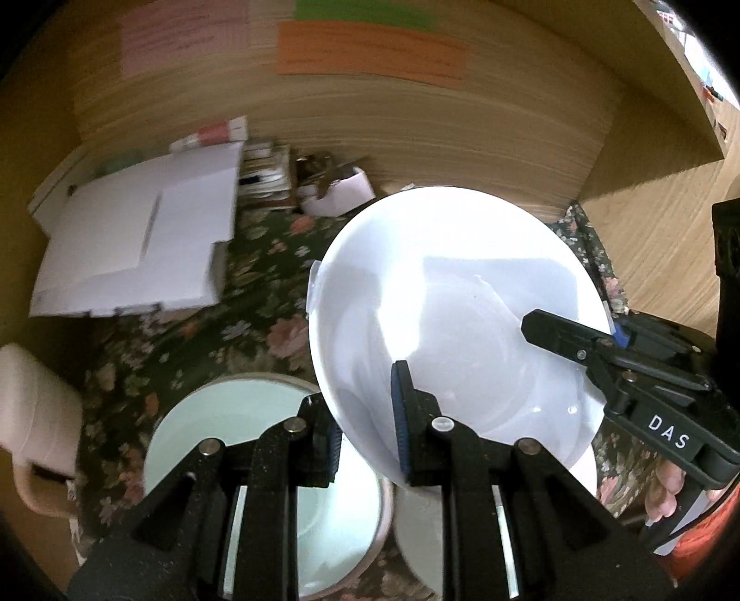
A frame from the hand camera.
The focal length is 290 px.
Distance of the white plate at (453, 315) from the lens in millimeters? Around 149 millimeters.
I'd like the distance from the camera to the flat white carton at (139, 241). [millimeters] Around 140 millimeters.
Find the real distance, not the image one, between the white plate at (453, 315) and point (573, 315). [millimeters] Around 69 millimeters.
Using depth, how far is the flat white carton at (139, 241) from point (588, 415) in millimeters? Around 278 millimeters.
Could you estimate how far point (551, 432) is from the camera in millimeters? Around 107 millimeters.
Point (336, 450) vs point (216, 100): is the first one nearer the camera? (Y/N) Y.
Report the depth value at point (140, 270). [millimeters] Around 133 millimeters.
